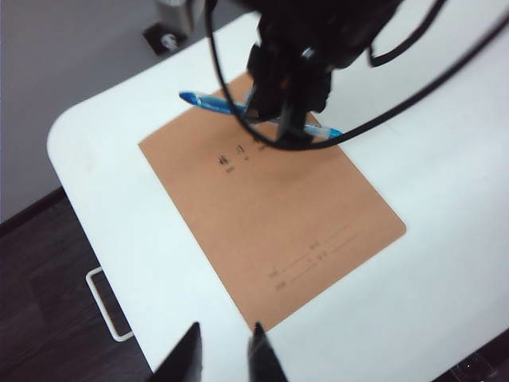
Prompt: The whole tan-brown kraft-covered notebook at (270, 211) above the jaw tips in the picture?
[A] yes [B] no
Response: [A] yes

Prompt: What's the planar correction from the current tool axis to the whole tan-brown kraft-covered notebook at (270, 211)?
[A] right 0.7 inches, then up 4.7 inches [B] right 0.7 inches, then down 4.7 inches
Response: [B] right 0.7 inches, then down 4.7 inches

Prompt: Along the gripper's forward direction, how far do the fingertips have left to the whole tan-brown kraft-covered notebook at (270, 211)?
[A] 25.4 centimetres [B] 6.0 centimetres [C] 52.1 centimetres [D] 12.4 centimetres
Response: [A] 25.4 centimetres

